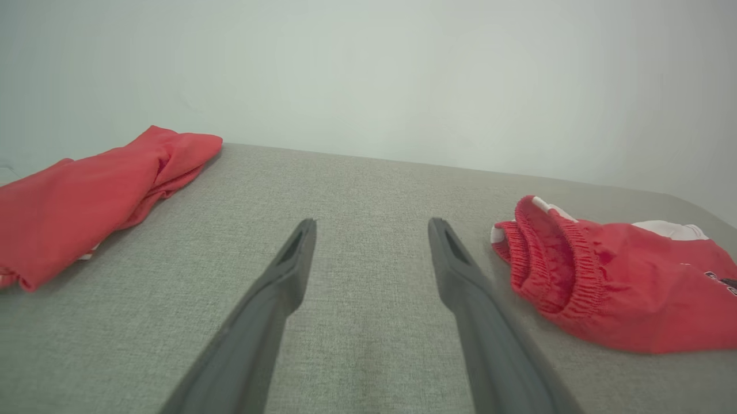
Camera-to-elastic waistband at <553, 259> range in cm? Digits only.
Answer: 21.1
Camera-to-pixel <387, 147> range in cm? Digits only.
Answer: 61.2
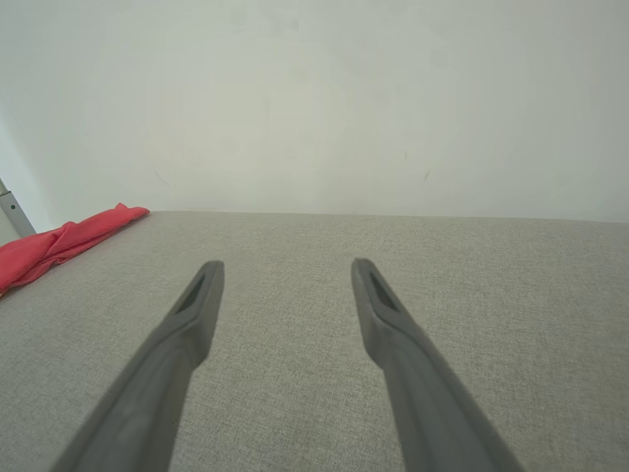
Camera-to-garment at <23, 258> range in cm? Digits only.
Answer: 38.2
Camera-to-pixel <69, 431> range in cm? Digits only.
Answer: 19.1
